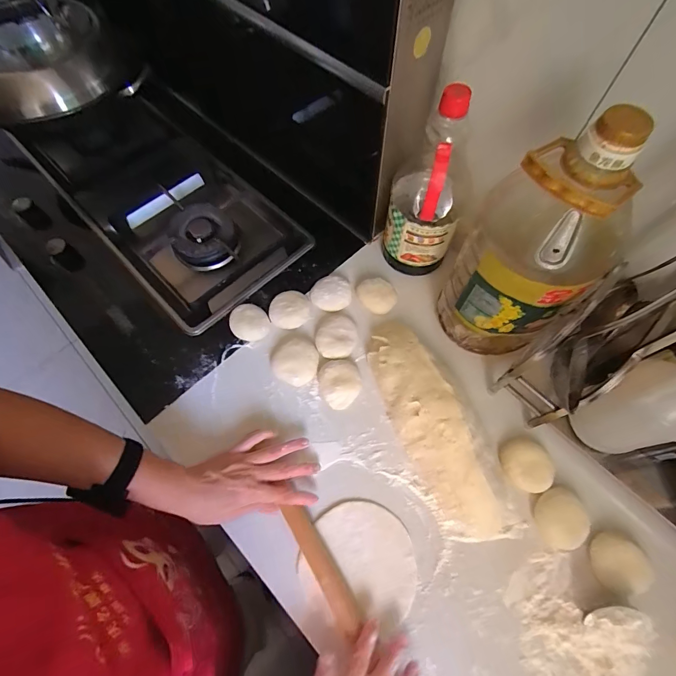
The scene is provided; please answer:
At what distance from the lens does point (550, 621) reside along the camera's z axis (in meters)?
0.443

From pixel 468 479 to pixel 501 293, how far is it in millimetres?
238

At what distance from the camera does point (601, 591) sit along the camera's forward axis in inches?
17.81

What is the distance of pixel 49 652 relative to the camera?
0.737ft

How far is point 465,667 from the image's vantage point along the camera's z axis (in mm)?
427

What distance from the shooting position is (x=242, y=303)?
2.037 feet

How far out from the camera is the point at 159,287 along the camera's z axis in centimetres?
64.0

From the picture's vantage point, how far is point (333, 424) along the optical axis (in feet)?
1.805

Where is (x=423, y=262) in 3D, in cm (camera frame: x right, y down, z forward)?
(14.4, -12.6, 61.8)

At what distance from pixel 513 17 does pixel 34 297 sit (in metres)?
1.963

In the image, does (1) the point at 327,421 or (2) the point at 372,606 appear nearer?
(2) the point at 372,606

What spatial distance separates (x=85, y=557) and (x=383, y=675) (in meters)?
0.334

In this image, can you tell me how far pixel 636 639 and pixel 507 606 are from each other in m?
0.128

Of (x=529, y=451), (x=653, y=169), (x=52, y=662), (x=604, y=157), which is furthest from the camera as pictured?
(x=529, y=451)

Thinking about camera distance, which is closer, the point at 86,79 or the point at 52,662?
the point at 52,662

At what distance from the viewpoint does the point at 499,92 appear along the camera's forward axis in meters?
0.454

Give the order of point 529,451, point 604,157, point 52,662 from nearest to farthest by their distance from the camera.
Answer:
point 52,662 < point 604,157 < point 529,451

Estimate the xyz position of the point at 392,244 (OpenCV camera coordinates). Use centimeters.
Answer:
(9.1, -15.6, 61.2)

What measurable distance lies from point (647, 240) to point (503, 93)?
0.250 m

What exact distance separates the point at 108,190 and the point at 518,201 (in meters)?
0.954

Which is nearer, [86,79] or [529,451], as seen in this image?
[529,451]

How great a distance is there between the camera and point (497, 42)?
42.4cm

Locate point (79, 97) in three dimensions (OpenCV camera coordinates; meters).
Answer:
(-0.472, -0.440, 0.670)
